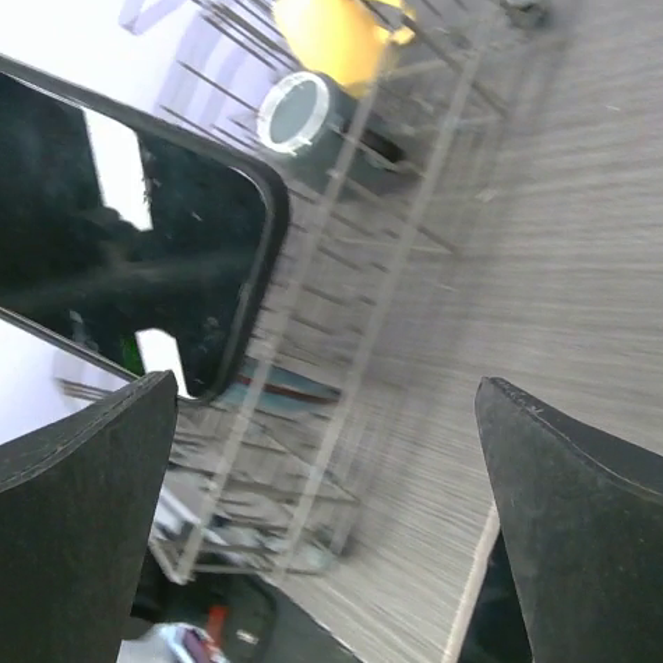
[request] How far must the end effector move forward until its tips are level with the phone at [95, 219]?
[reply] 3.8 cm in the pointing direction.
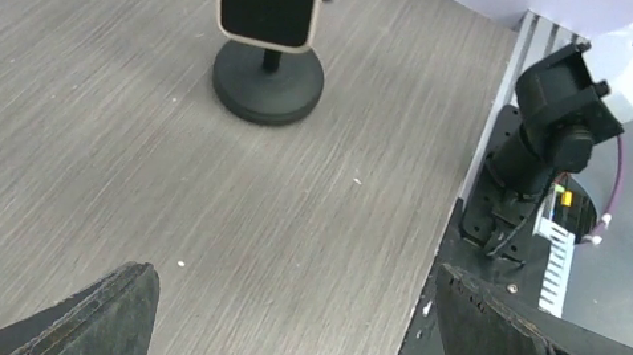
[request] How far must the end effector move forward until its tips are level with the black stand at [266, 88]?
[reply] 33.5 cm in the pointing direction.
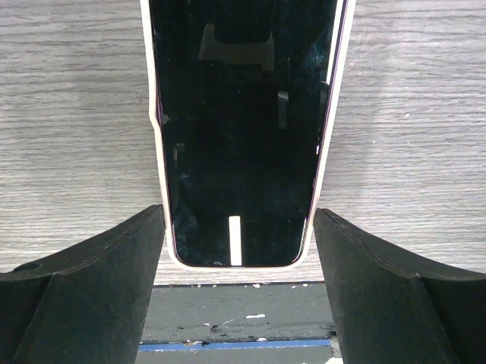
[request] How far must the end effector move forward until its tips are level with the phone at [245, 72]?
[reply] 2.7 cm in the pointing direction.
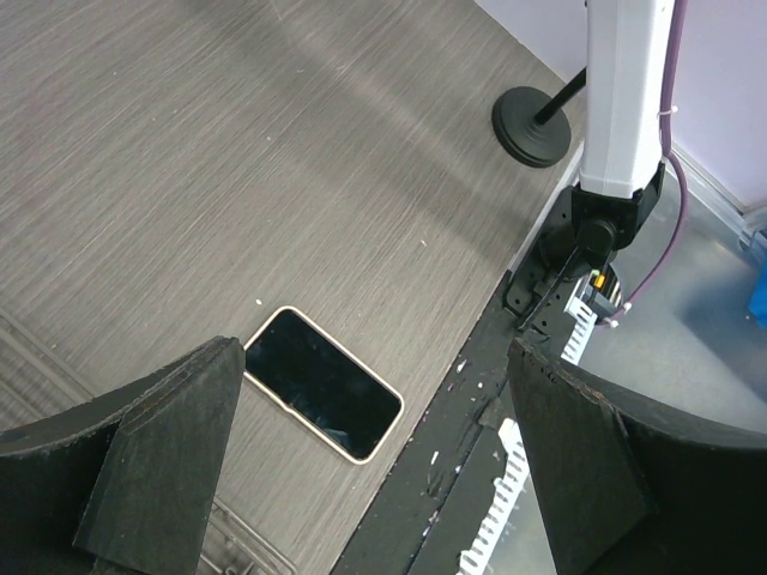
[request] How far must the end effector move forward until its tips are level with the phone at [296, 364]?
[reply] 13.6 cm in the pointing direction.
